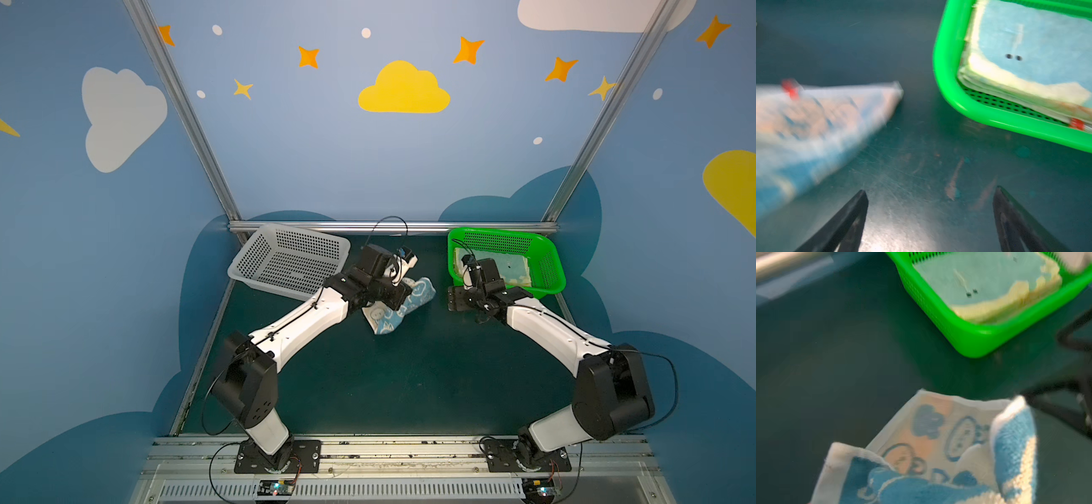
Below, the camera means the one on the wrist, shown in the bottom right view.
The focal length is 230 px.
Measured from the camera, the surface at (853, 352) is 37.5 cm away.
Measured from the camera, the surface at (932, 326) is 39.9 cm away.
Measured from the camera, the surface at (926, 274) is 40.1 cm away.
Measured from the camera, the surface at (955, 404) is 32.5 cm away.
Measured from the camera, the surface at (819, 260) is 43.7 cm away.
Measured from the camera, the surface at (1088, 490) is 25.9 cm away.
